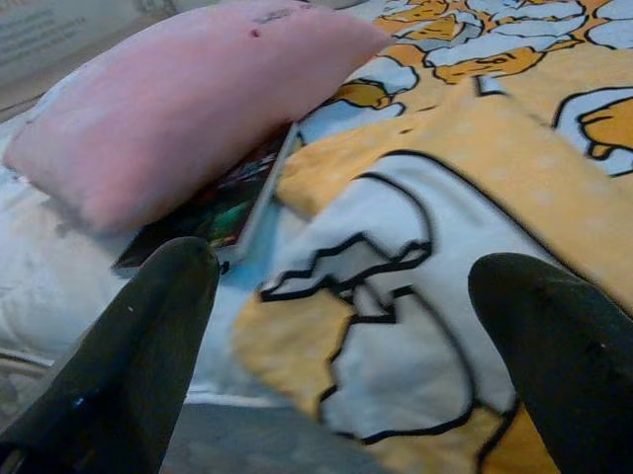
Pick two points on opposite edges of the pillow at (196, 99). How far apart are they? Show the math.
True size ≈ 16.0 cm
Edges: (146, 29), (239, 158)
Size in pixels = √((239 − 146)² + (158 − 29)²) = 159 px
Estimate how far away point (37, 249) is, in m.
0.426
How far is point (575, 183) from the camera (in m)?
0.216
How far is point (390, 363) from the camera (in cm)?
23.4
